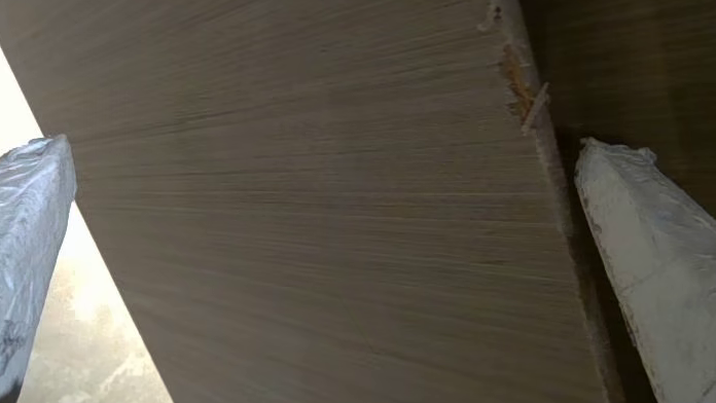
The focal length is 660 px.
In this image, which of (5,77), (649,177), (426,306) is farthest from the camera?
(5,77)

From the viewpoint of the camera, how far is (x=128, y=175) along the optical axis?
9.35 inches

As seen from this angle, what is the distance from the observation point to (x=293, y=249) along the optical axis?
186 millimetres

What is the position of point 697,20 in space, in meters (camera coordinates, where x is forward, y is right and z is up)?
(0.110, 0.052, 0.028)

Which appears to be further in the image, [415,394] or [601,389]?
[415,394]

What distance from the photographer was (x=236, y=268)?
21.3cm

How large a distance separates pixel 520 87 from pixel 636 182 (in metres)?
0.028

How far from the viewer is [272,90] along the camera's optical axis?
6.32 inches

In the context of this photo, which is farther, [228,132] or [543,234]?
[228,132]

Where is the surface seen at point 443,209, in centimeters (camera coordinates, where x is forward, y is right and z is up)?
(14.4, 1.7, -0.2)

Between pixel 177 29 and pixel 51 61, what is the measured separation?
9.5 centimetres

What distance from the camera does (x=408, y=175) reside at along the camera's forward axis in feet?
0.477

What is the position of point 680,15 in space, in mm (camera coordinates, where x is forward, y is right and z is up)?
(111, 50, 29)

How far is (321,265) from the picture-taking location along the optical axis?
18.1cm

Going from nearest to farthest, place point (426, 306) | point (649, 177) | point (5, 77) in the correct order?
point (649, 177), point (426, 306), point (5, 77)

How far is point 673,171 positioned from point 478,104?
3.5 cm

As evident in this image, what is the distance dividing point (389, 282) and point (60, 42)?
0.498 ft

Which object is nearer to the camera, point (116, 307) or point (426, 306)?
point (426, 306)

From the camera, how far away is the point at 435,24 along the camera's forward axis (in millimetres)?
131

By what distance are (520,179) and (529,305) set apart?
0.027m

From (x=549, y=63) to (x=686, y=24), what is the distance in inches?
0.99

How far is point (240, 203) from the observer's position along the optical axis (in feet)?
0.632

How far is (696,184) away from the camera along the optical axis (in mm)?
120
